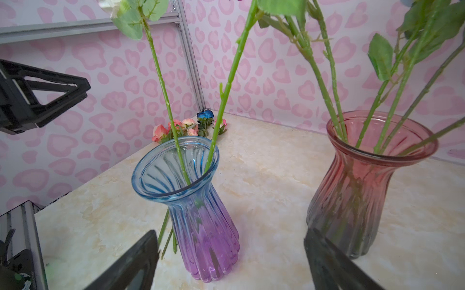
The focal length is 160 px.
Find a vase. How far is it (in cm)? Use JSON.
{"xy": [207, 235], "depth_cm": 22.3}
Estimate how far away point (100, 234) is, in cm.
38.1
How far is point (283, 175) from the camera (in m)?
0.445
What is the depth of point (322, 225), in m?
0.270
